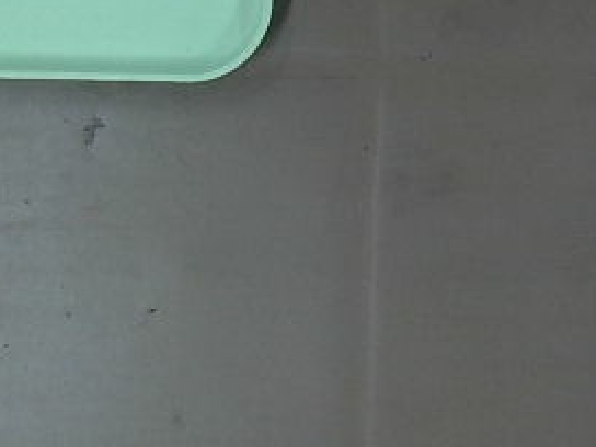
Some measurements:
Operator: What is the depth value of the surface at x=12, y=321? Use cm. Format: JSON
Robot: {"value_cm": 45.1}
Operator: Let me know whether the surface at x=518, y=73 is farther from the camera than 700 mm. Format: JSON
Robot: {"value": false}
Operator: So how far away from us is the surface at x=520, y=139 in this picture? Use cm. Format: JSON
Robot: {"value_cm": 43.0}
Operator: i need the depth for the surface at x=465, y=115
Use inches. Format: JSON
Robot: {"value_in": 16.9}
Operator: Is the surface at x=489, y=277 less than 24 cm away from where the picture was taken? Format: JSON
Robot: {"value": false}
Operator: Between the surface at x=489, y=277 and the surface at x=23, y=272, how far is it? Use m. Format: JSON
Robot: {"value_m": 0.203}
